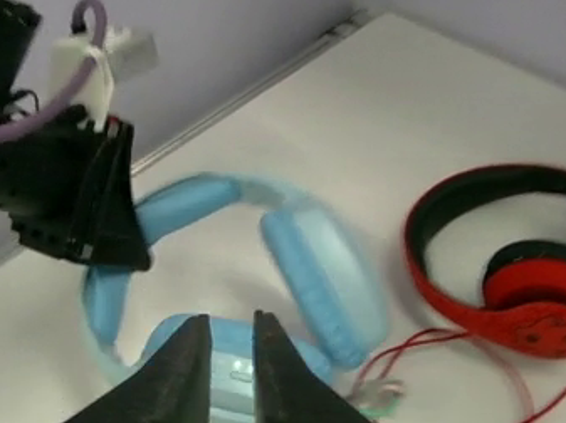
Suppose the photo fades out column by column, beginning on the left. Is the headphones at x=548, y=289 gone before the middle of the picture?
no

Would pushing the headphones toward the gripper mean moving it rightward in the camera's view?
no

